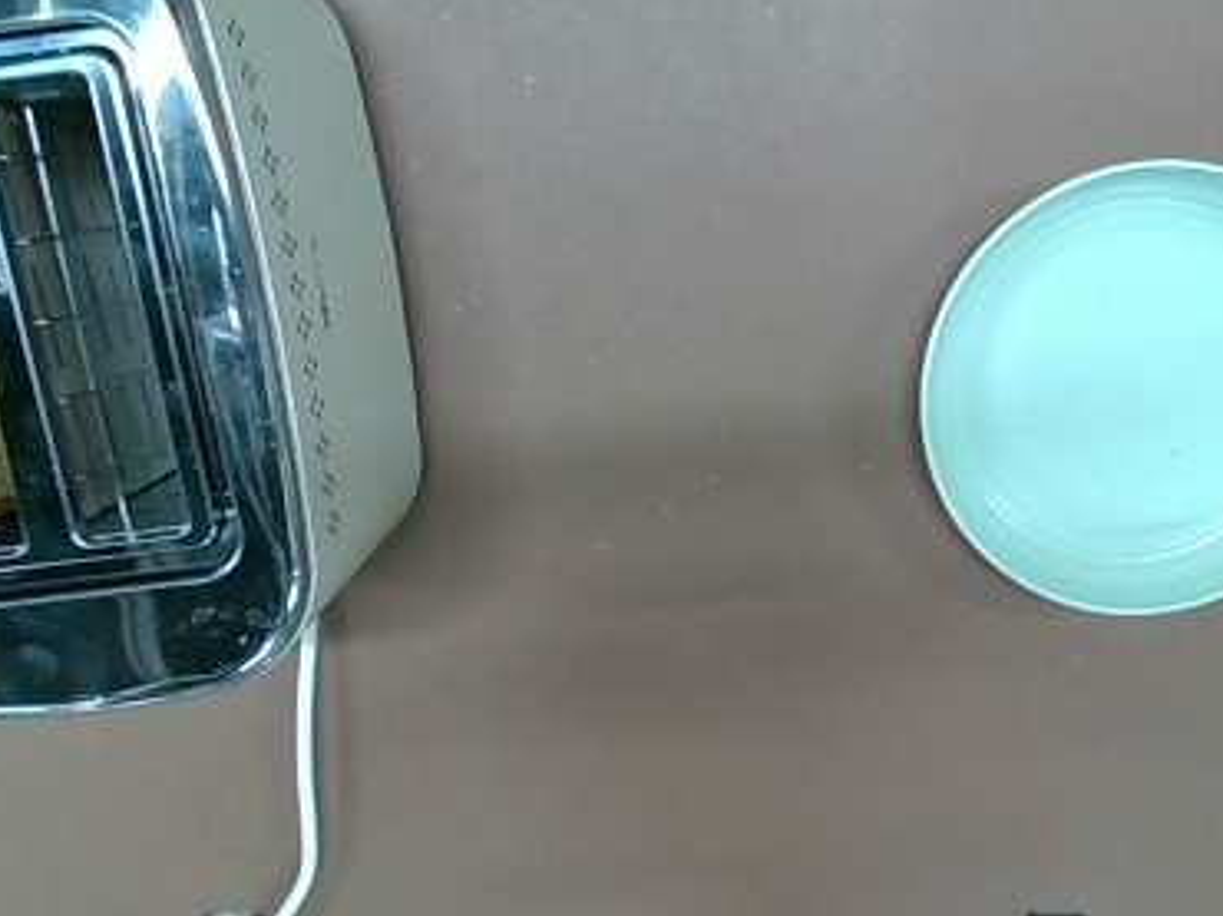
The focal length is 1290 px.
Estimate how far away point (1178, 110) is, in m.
0.546
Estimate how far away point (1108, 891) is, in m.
0.631
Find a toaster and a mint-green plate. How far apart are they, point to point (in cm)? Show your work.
Toaster: at (130, 110), depth ≈ 36.2 cm
Mint-green plate: at (1151, 385), depth ≈ 56.8 cm
Difference in the image plane ≈ 36.3 cm
Depth difference = 56.8 − 36.2 = 20.6 cm
Straight-line distance = √(difference in the image plane² + depth difference²) = √(36.3² + 20.6²) = 41.7 cm
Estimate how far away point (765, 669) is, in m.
0.601
